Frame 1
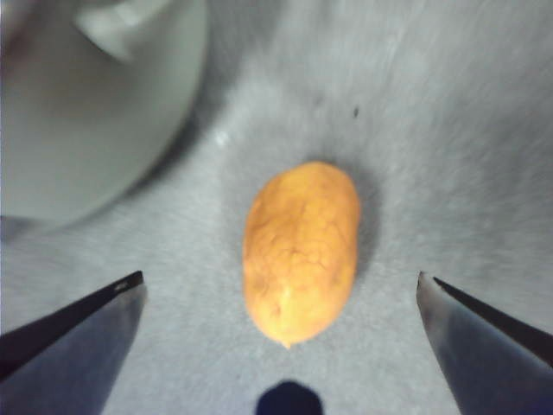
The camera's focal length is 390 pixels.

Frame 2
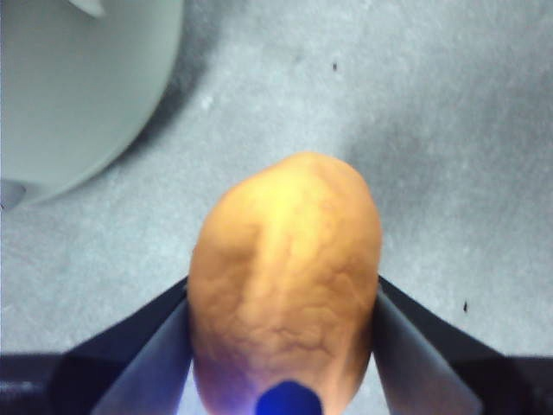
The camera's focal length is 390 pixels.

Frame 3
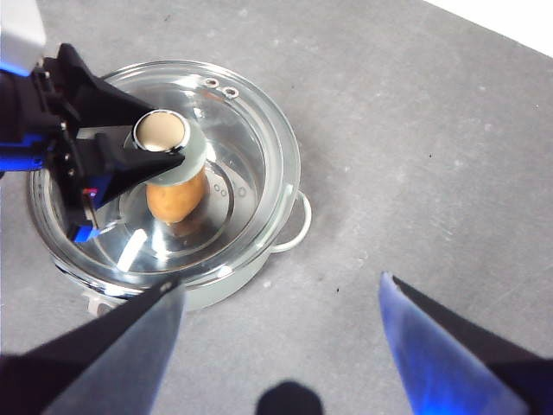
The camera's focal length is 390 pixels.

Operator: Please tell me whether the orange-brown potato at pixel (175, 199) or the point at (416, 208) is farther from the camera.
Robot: point at (416, 208)
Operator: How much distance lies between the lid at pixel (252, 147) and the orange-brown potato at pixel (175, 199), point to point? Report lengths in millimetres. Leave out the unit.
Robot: 96
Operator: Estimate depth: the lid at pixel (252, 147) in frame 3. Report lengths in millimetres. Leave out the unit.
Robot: 411
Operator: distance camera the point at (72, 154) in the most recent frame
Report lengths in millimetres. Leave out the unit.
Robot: 261
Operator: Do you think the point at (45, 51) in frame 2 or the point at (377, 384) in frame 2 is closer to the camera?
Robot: point at (45, 51) in frame 2
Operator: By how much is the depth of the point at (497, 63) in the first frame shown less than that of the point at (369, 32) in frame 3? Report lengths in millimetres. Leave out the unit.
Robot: 404
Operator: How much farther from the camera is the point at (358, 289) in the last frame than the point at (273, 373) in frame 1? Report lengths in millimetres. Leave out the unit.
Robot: 240
